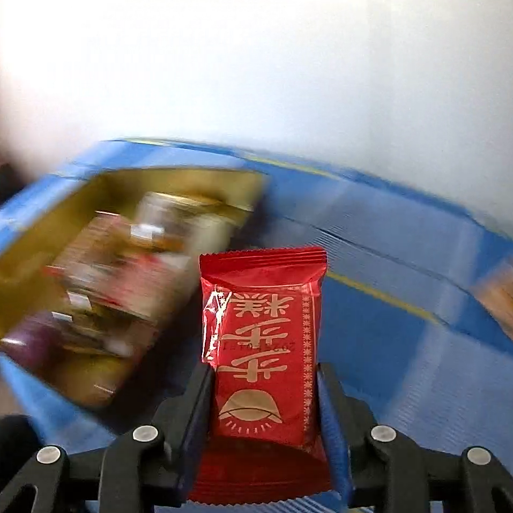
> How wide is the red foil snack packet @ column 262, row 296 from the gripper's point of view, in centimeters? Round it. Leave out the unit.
4
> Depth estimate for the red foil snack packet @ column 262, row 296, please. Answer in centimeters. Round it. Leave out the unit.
14
